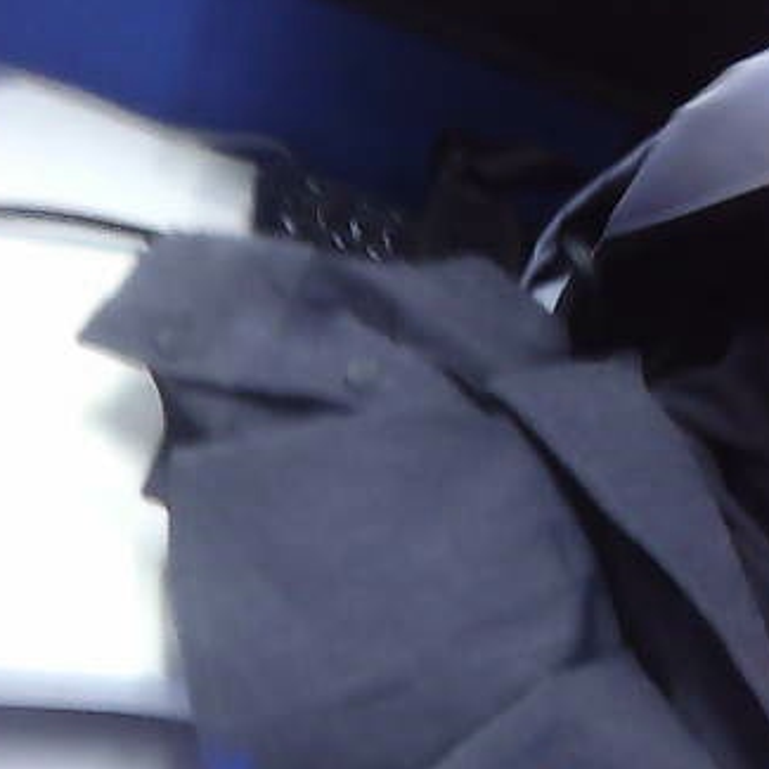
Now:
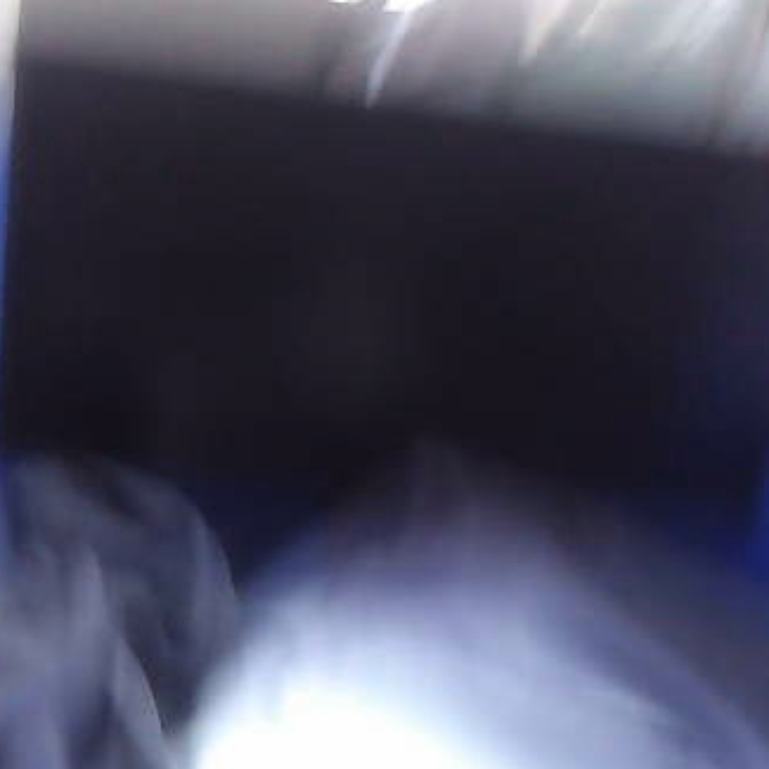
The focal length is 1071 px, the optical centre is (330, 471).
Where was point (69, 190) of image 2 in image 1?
out of view
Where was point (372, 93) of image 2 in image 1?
out of view
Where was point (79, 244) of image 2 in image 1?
out of view
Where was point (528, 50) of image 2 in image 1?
out of view
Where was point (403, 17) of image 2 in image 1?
out of view
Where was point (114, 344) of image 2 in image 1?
out of view
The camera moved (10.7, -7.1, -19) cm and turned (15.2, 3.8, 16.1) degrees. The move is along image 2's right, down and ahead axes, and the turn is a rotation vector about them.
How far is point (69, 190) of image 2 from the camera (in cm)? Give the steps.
Match in image 1: out of view, so can't triangulate
Depth by eye ≈ 66.8 cm
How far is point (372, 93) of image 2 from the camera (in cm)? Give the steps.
Match in image 1: out of view, so can't triangulate
Depth by eye ≈ 70.1 cm
